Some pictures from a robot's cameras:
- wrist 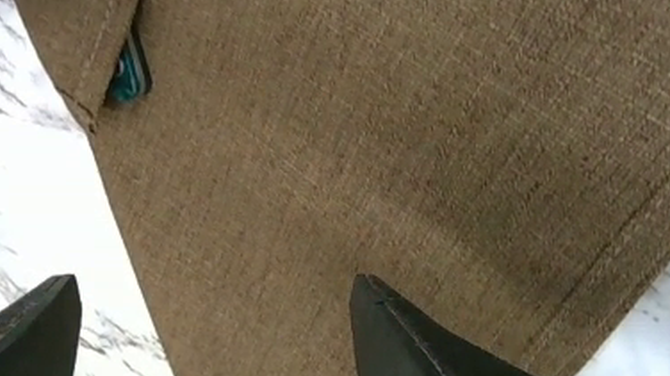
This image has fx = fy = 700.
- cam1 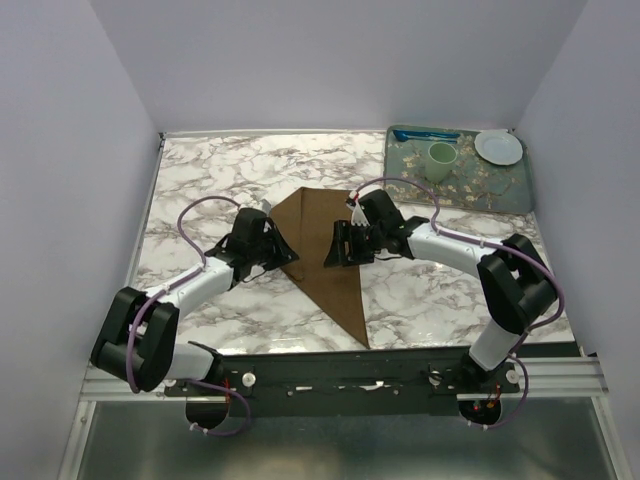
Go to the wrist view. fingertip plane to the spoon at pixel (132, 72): 9 cm
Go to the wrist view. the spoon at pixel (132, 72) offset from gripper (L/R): Left by 3 cm
